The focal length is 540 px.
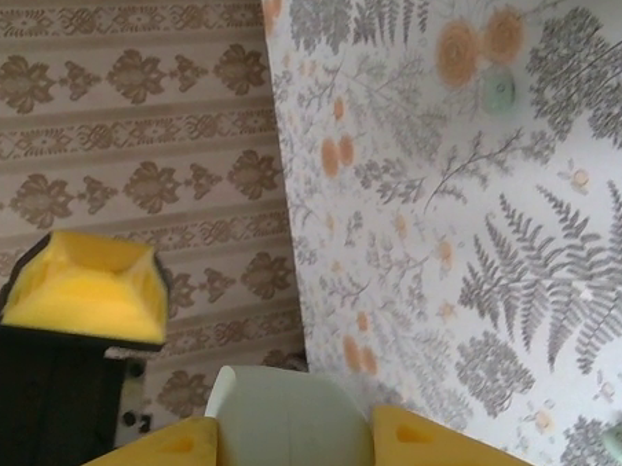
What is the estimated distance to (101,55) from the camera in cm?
65.6

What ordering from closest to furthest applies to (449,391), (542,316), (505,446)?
(542,316), (505,446), (449,391)

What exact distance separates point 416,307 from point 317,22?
0.928 ft

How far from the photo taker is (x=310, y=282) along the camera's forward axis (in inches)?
25.49

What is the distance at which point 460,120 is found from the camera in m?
0.342

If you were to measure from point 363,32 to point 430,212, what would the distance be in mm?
159

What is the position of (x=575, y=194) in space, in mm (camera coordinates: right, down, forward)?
(130, -19, 270)

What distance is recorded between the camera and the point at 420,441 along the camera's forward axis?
80mm

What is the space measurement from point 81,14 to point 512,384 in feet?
2.056

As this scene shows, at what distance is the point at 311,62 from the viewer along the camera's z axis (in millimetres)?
541

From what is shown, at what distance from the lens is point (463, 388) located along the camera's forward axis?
38.5cm

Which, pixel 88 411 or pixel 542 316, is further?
pixel 542 316

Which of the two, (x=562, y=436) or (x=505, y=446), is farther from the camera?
(x=505, y=446)

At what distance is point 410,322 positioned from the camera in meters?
0.439

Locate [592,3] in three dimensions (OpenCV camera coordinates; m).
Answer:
(0.126, -0.103, 0.245)

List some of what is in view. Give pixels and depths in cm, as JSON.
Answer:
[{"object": "earbuds", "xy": [500, 91], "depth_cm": 30.6}]

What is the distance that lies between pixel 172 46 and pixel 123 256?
0.600 metres

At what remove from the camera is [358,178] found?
0.486 meters
